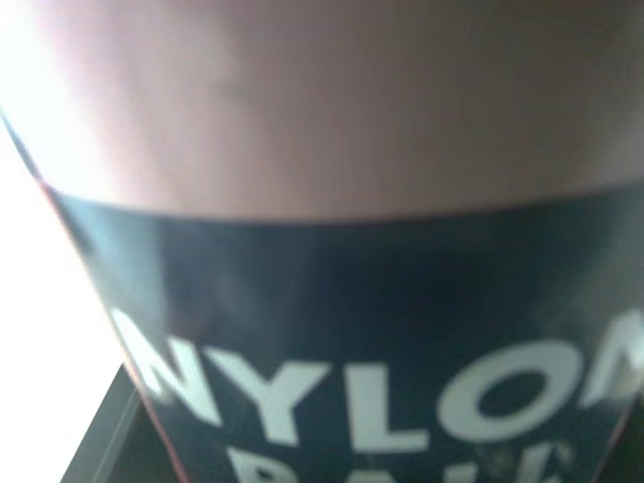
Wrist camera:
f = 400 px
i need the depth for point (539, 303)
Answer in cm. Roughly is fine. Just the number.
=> 7
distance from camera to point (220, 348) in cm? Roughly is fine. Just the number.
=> 8
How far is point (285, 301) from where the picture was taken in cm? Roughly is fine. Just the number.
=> 7
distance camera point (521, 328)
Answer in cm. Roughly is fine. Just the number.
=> 7
